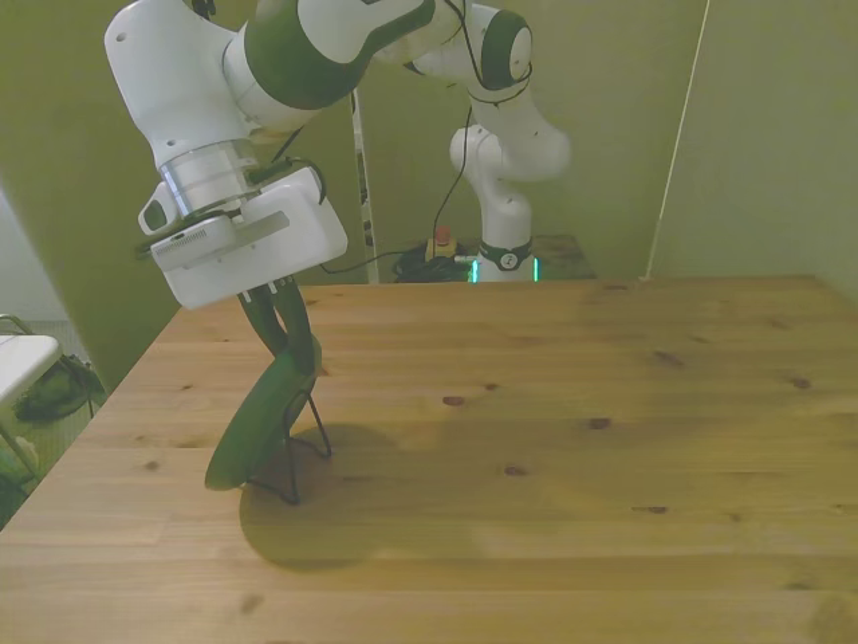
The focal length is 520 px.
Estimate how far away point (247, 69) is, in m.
0.450
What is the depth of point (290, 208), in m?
0.446
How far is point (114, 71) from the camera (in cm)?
43.2
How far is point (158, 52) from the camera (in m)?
0.422
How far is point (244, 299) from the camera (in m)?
0.511
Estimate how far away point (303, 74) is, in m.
0.430
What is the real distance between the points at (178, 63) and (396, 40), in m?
0.263
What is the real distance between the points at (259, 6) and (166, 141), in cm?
13.3
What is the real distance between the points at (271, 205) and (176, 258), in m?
0.133
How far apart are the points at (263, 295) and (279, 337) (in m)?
0.044
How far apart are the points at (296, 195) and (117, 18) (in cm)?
19.5
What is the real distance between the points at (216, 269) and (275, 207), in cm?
9.8
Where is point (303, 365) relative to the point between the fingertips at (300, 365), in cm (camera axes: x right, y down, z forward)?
0.7, -0.1, -1.6
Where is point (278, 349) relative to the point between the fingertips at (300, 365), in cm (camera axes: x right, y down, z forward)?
-2.0, -1.7, -1.2
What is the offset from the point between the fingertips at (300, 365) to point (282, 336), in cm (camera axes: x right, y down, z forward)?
-1.8, -3.0, -0.3
